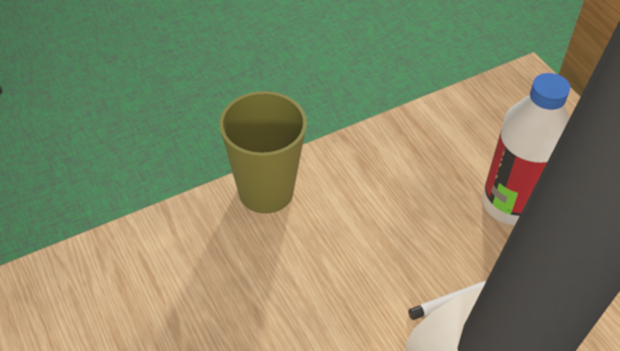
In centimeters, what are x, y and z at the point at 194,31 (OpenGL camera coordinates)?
(-31.0, 38.4, -218.6)

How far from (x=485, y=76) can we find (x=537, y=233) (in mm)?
492

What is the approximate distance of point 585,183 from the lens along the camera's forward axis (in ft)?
1.28

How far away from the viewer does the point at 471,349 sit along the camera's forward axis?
52.3cm

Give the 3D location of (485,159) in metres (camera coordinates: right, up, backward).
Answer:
(0.177, 0.016, -0.822)

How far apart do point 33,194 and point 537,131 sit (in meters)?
1.41

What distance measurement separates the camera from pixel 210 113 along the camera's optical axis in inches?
78.69

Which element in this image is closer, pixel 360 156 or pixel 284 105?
pixel 284 105

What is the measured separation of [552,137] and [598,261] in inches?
11.19

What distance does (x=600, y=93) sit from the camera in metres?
0.37

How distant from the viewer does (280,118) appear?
29.65 inches

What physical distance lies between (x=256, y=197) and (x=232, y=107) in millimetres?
87

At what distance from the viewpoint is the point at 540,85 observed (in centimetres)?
66.8

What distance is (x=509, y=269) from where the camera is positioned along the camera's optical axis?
46.5cm

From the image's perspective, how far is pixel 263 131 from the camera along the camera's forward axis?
2.521ft

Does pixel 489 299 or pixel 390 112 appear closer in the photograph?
pixel 489 299

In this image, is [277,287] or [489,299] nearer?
[489,299]

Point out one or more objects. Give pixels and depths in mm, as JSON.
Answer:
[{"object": "bottle", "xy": [525, 147], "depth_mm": 690}]
